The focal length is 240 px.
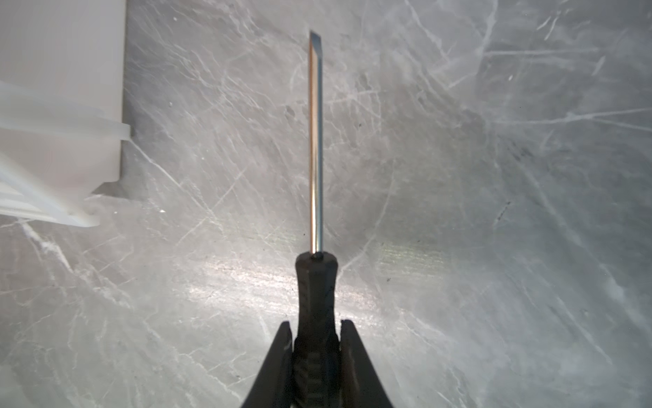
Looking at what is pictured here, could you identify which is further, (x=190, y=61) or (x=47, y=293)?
(x=47, y=293)

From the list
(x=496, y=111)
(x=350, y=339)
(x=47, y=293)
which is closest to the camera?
(x=350, y=339)

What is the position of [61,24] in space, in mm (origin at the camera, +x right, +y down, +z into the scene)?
(-135, -85, 114)

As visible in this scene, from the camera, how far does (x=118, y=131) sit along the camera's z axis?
0.15 m

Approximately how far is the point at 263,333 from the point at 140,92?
179mm

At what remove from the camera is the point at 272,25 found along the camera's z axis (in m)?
0.15

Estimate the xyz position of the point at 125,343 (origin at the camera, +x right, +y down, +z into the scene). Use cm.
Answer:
(-15.2, 9.9, 17.6)

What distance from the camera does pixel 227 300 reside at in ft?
0.55

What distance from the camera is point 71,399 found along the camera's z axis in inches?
7.21

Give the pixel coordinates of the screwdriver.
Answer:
(315, 140)

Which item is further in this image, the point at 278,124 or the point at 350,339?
the point at 278,124

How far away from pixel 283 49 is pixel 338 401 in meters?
0.17

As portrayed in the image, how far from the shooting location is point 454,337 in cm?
16.2

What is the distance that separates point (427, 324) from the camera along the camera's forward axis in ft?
0.53

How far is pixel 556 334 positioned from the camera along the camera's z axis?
0.520ft

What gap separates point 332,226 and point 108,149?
0.509ft

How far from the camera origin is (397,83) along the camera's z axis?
0.15 m

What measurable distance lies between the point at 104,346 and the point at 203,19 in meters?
0.23
